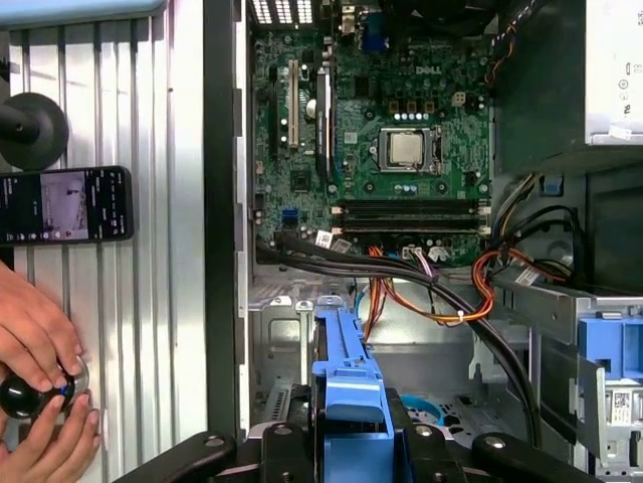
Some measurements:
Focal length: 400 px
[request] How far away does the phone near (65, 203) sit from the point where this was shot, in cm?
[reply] about 42.0 centimetres
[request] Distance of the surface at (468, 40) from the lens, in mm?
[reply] about 405 millimetres
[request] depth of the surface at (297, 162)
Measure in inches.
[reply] about 16.2 inches
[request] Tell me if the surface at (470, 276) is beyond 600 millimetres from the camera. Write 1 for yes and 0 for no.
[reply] 0
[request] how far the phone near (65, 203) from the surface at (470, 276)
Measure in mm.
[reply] about 436 millimetres
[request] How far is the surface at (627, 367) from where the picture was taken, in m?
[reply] about 0.261 metres
